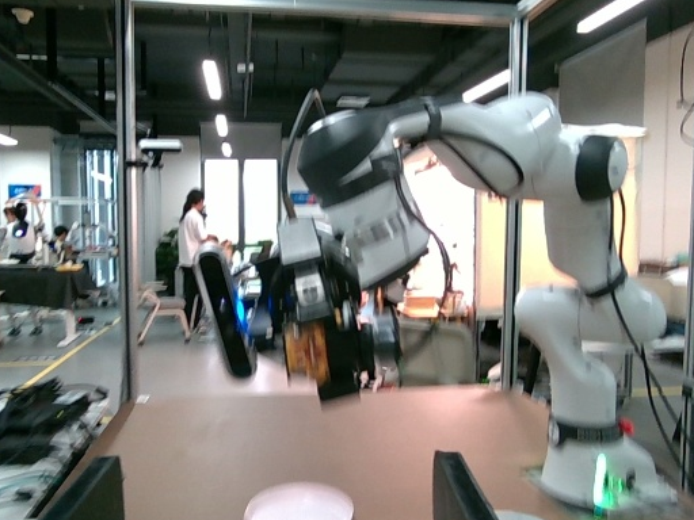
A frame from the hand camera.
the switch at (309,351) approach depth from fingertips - 25.9cm
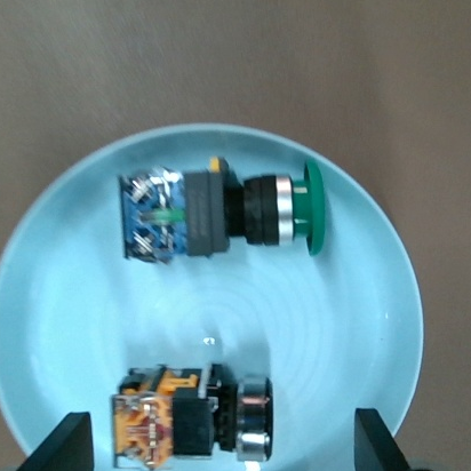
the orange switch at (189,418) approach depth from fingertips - 1.7cm
